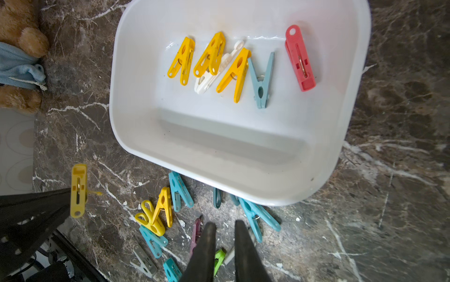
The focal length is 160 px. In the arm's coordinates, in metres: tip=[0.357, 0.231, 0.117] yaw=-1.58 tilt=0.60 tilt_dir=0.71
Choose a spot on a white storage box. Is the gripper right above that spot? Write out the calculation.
White storage box: pixel (266, 154)
Where the gripper would land: (244, 204)
Gap right in the image: about 0.007 m
Gap up in the image: about 0.034 m
Image right, in the arm's axes = (cos(yaw), sin(yaw)) = (cos(-1.58), sin(-1.58)) = (-0.009, -1.000)
Image up, in the arm's axes = (-sin(yaw), cos(yaw)) = (1.000, -0.009)
Move = gap right * image right + gap up * image up = 0.007 * (-0.009, -1.000) + 0.034 * (1.000, -0.009) = (0.034, -0.007) m
Target = tip + move = (0.357, 0.231) + (0.034, -0.007) = (0.391, 0.224) m
Length of the move = sqrt(0.034^2 + (-0.007)^2) = 0.035 m
Lined up (within 0.02 m)? 0.035 >= 0.02, so no
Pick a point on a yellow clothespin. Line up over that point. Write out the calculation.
Yellow clothespin: pixel (236, 72)
Where the gripper would land: (244, 204)
Gap right in the image: about -0.025 m
Gap up in the image: about 0.122 m
Image right, in the arm's axes = (cos(yaw), sin(yaw)) = (cos(-1.58), sin(-1.58)) = (-0.009, -1.000)
Image up, in the arm's axes = (-sin(yaw), cos(yaw)) = (1.000, -0.009)
Move = gap right * image right + gap up * image up = -0.025 * (-0.009, -1.000) + 0.122 * (1.000, -0.009) = (0.122, 0.024) m
Target = tip + move = (0.357, 0.231) + (0.122, 0.024) = (0.479, 0.255) m
Length of the move = sqrt(0.122^2 + 0.024^2) = 0.124 m
Lined up before the move (within 0.02 m)? 0.124 >= 0.02, so no
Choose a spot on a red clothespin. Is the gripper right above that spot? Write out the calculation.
Red clothespin: pixel (296, 48)
Where the gripper would land: (244, 204)
Gap right in the image: about 0.037 m
Gap up in the image: about 0.129 m
Image right, in the arm's axes = (cos(yaw), sin(yaw)) = (cos(-1.58), sin(-1.58)) = (-0.009, -1.000)
Image up, in the arm's axes = (-sin(yaw), cos(yaw)) = (1.000, -0.009)
Move = gap right * image right + gap up * image up = 0.037 * (-0.009, -1.000) + 0.129 * (1.000, -0.009) = (0.129, -0.038) m
Target = tip + move = (0.357, 0.231) + (0.129, -0.038) = (0.486, 0.193) m
Length of the move = sqrt(0.129^2 + (-0.038)^2) = 0.134 m
Lined up (within 0.02 m)? 0.134 >= 0.02, so no
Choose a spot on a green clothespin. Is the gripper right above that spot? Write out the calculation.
Green clothespin: pixel (221, 254)
Where the gripper would land: (244, 204)
Gap right in the image: about -0.050 m
Gap up in the image: about -0.093 m
Image right, in the arm's axes = (cos(yaw), sin(yaw)) = (cos(-1.58), sin(-1.58)) = (-0.009, -1.000)
Image up, in the arm's axes = (-sin(yaw), cos(yaw)) = (1.000, -0.009)
Move = gap right * image right + gap up * image up = -0.050 * (-0.009, -1.000) + (-0.093) * (1.000, -0.009) = (-0.093, 0.051) m
Target = tip + move = (0.357, 0.231) + (-0.093, 0.051) = (0.264, 0.282) m
Length of the move = sqrt((-0.093)^2 + 0.051^2) = 0.106 m
Lined up (within 0.02 m)? 0.106 >= 0.02, so no
